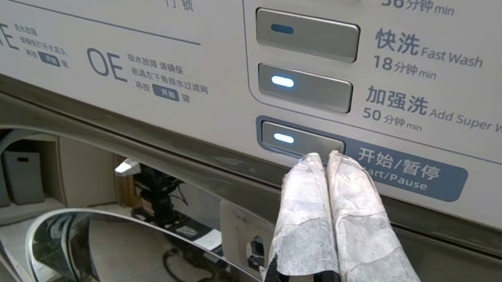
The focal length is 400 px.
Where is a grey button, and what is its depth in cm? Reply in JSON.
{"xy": [308, 88], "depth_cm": 14.1}
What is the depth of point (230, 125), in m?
0.17
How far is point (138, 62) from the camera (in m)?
0.17
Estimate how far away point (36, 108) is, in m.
0.21
